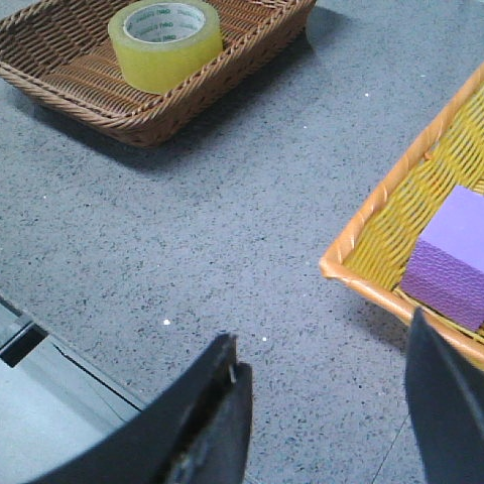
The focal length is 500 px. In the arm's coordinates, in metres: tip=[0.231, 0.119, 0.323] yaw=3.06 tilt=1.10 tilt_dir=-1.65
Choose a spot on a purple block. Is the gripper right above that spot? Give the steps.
Purple block: at (472, 247)
Going straight down, the gripper lands: below the picture
Gap right in the picture ≈ 0.090 m
Gap up in the picture ≈ 0.145 m
Picture right, in the arm's axes = (cos(yaw), sin(yaw)) = (cos(3.06), sin(3.06)) = (-0.997, 0.082)
Picture up, in the arm's axes = (-sin(yaw), cos(yaw)) = (-0.082, -0.997)
Move = gap right × picture right + gap up × picture up = 0.090 × (-0.997, 0.082) + 0.145 × (-0.082, -0.997) = (-0.102, -0.137) m
Target = tip + move = (0.231, 0.119) + (-0.102, -0.137) = (0.129, -0.018) m
Length of the move = √((-0.102)² + (-0.137)²) = 0.171 m
Lined up (within 0.02 m)? 0.171 ≥ 0.02, so no
